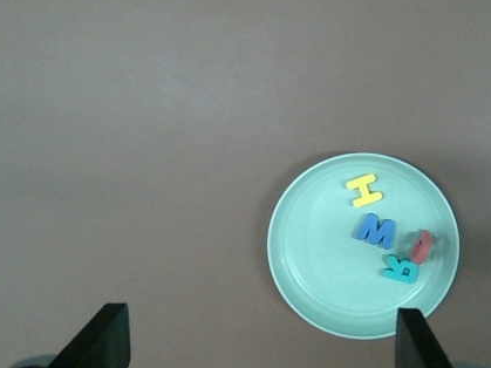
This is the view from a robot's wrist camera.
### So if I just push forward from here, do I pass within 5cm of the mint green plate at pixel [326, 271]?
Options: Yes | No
No

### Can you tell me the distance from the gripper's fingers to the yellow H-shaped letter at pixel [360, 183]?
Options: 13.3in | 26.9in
13.3in

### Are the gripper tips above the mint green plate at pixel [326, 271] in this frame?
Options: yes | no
no

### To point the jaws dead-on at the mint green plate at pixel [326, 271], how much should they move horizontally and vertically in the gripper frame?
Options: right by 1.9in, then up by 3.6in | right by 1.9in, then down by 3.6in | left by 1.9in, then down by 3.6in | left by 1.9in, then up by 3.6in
right by 1.9in, then down by 3.6in

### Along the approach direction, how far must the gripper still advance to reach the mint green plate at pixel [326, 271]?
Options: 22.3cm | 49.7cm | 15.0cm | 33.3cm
33.3cm

